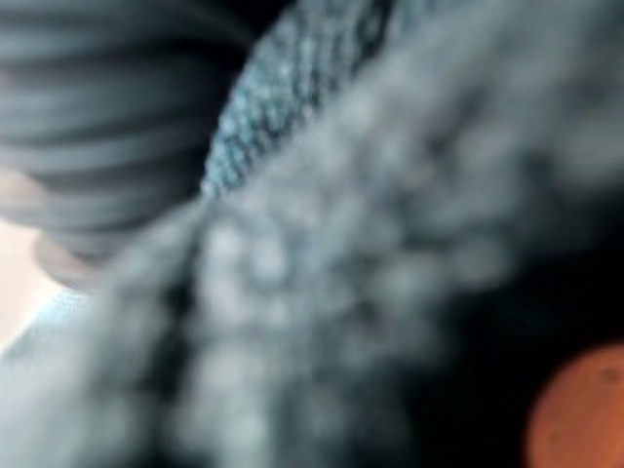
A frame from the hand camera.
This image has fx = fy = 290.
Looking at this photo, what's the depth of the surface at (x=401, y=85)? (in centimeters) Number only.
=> 9.0
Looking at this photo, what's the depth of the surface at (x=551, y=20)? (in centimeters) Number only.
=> 8.3
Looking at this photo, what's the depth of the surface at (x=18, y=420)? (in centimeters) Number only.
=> 7.8
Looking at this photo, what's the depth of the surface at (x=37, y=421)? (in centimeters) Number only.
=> 7.5
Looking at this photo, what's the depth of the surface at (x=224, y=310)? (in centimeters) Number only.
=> 6.5
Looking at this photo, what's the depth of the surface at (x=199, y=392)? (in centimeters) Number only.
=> 5.6
